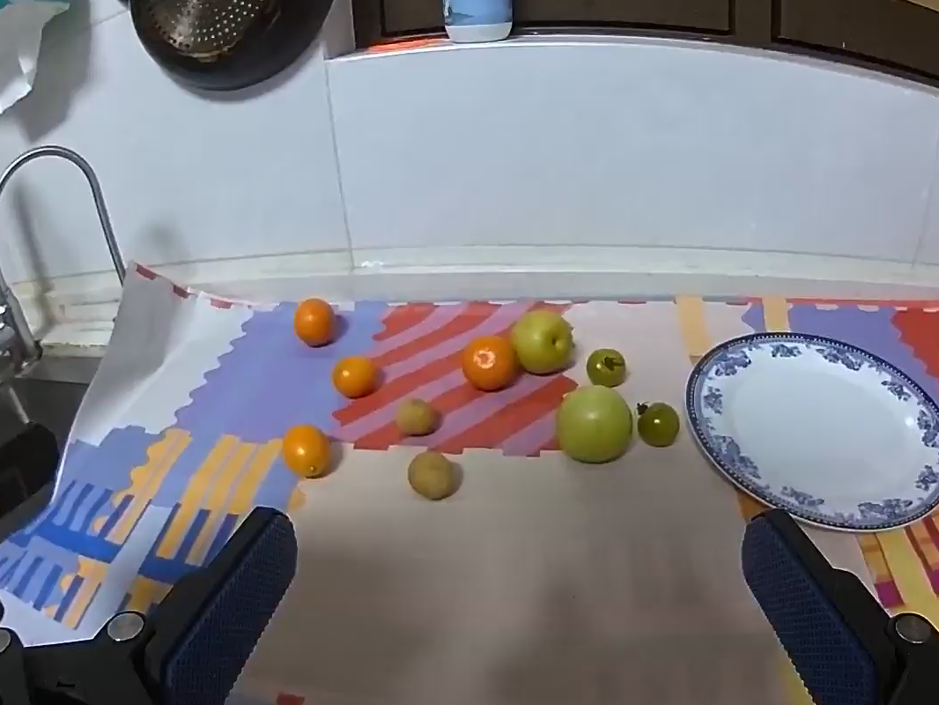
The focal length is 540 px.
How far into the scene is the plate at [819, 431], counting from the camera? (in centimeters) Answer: About 35.0 centimeters
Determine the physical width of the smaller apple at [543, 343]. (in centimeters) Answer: About 4.6 centimeters
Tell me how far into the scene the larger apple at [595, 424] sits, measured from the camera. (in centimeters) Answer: About 32.7 centimeters
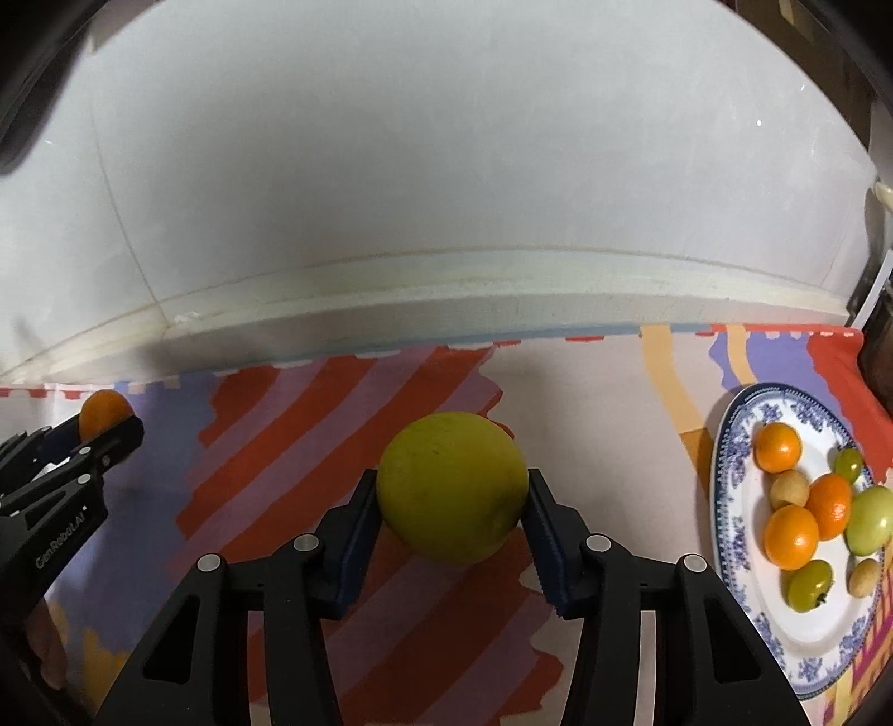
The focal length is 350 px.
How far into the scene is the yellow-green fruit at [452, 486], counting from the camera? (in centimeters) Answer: About 8.8 centimeters
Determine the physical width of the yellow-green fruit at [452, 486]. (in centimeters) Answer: About 4.4 centimeters
